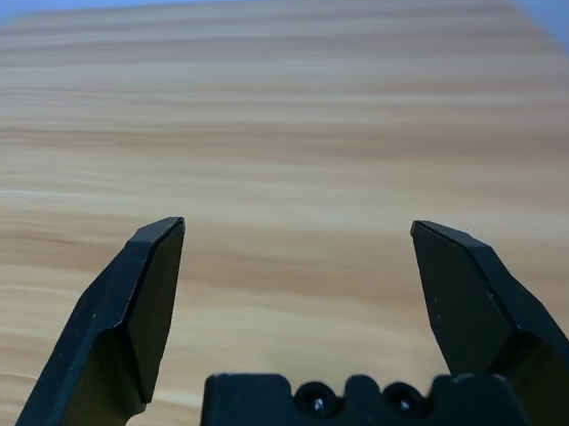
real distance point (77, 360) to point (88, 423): 1 centimeter.
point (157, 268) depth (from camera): 10 centimeters.
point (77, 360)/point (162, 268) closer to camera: Point (77, 360).
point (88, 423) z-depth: 7 centimeters.
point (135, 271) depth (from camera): 9 centimeters.
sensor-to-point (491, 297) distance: 9 centimeters.
